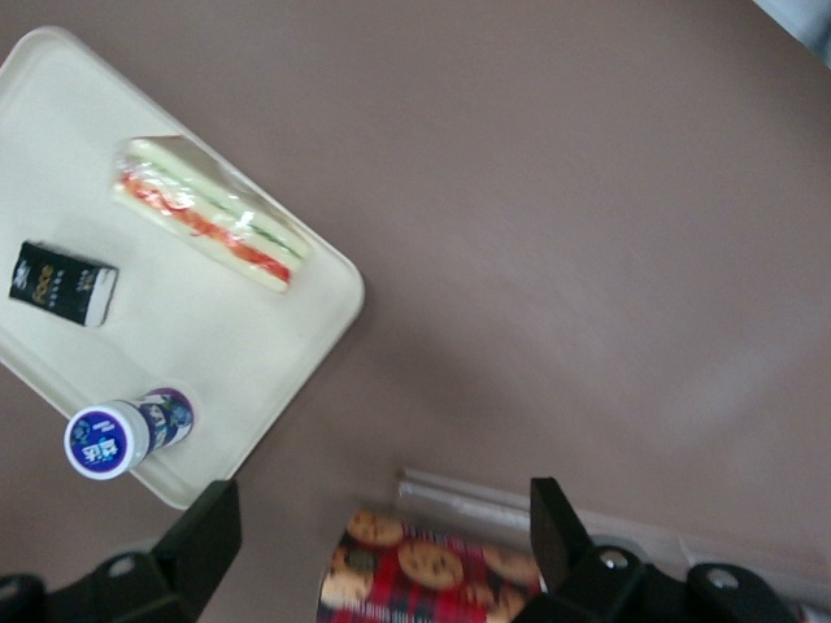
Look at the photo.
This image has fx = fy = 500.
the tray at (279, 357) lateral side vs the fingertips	left
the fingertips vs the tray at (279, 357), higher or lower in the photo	lower
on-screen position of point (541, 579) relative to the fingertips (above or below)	below
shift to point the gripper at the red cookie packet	0.014 m to the right, then 0.146 m down
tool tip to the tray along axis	0.272 m
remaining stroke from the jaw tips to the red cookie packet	0.166 m
